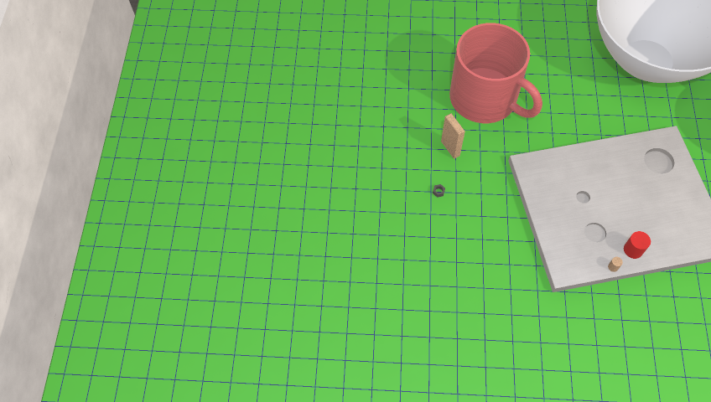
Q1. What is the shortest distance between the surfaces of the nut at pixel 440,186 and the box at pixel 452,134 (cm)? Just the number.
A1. 4.1

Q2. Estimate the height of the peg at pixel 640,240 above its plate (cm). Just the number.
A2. 2.5

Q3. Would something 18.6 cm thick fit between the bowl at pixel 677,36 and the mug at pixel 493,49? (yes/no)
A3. no

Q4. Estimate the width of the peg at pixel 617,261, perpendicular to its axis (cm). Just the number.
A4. 1.1

